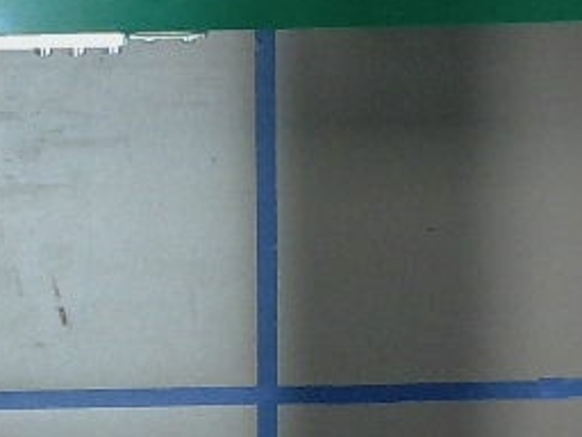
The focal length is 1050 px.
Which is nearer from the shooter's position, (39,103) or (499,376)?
(39,103)

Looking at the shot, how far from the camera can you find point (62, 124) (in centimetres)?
50.4

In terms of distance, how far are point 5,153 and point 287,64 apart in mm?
144

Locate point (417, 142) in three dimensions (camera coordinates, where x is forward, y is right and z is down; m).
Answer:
(0.520, 0.062, -0.038)

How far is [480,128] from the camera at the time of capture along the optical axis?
52.0cm

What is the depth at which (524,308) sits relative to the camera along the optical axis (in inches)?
21.61

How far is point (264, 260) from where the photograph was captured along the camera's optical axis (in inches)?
20.93

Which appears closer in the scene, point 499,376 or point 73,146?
point 73,146

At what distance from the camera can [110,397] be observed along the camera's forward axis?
21.51 inches

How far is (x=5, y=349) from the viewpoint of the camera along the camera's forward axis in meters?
0.54

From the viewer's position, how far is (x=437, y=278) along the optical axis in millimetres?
541

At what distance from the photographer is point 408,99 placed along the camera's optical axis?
1.684 ft

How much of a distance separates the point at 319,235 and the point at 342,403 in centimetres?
9.0

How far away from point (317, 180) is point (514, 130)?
10.0 cm

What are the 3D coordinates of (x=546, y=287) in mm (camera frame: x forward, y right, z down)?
(546, 128, 34)

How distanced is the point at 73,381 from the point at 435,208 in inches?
7.96

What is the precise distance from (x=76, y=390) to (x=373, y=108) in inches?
8.18

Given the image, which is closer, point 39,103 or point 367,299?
point 39,103

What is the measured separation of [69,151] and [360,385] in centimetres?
19.0

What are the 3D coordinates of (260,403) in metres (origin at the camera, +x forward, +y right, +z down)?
(0.553, -0.016, 0.094)

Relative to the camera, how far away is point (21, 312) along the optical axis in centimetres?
53.0
